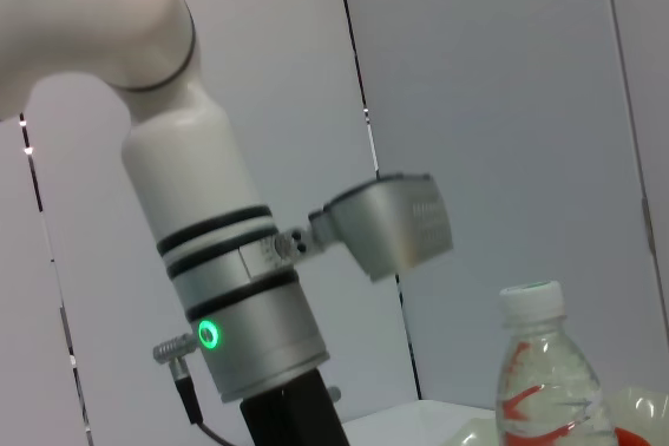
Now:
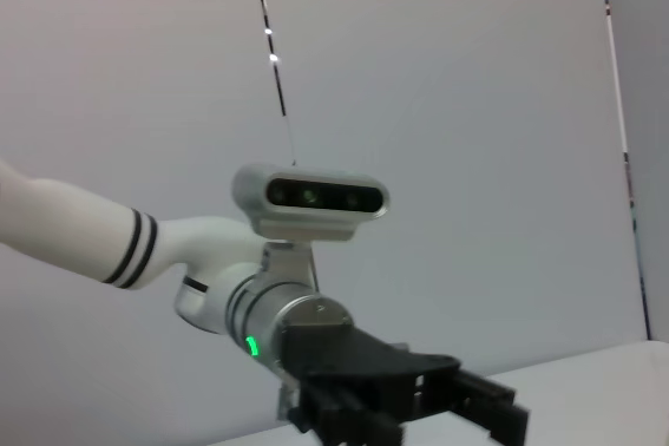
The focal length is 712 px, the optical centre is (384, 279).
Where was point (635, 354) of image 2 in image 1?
[409, 412]
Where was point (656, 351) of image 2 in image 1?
[425, 407]
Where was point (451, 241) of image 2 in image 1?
hidden
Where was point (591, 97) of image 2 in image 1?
[354, 174]
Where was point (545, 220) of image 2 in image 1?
[319, 288]
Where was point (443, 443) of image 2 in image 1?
out of view
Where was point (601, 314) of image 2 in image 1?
[375, 378]
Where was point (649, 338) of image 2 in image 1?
[420, 398]
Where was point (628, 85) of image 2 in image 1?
[385, 164]
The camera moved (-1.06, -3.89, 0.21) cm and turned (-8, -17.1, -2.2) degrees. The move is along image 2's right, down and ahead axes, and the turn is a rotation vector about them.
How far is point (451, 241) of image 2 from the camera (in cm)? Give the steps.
Match in image 1: hidden, so can't triangulate
Depth by eye ≈ 86.2 cm
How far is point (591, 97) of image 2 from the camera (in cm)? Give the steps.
Match in image 1: (354, 174)
Lens distortion: small
Without the rotation = (354, 174) rotated by (8, 17.1, 2.2) degrees = (580, 66)
Disparity in y = 66 - 97 = -31 px
Pixels from centre = 66 - 279 = -213 px
Depth = (focal length * move down - pixels from centre * move ahead) / disparity = (712 * (-3.89) - (-213) * 0.21) / (-31) = (-2769.68 - (-44.73)) / (-31) = -2724.95 / (-31) = 87.9 cm
